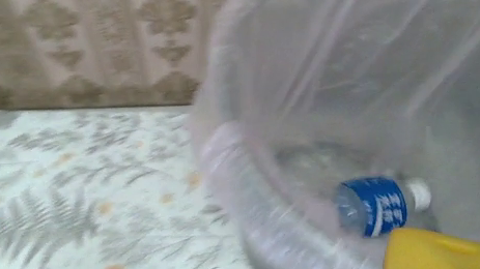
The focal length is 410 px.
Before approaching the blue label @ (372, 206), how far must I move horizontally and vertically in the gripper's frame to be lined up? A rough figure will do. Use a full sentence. It's 197 millimeters right and 203 millimeters down in the gripper's frame.
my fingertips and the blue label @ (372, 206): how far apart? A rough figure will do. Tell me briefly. The blue label @ (372, 206) lies roughly 380 millimeters from the fingertips.
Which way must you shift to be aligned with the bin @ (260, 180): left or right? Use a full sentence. To center on the bin @ (260, 180), the arm must translate right.
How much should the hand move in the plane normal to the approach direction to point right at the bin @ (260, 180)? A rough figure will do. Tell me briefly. The gripper should go 41 millimeters right and 57 millimeters down.
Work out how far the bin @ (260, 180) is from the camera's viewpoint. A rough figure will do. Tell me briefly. Measured from the camera, the bin @ (260, 180) is 210 millimeters away.
